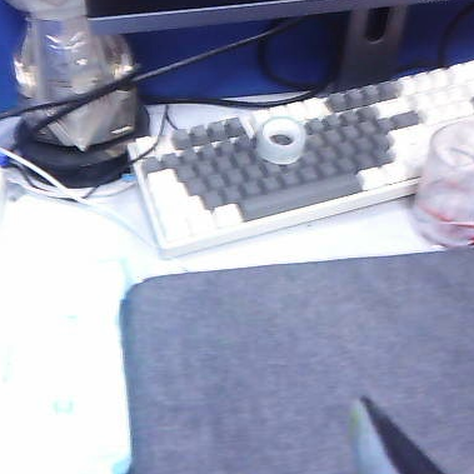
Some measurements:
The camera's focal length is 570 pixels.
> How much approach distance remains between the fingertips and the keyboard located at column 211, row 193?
0.383 meters
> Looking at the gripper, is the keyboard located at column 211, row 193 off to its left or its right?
Right
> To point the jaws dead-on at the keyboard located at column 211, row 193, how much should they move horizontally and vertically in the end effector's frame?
Right by 0.027 meters, down by 0.186 meters
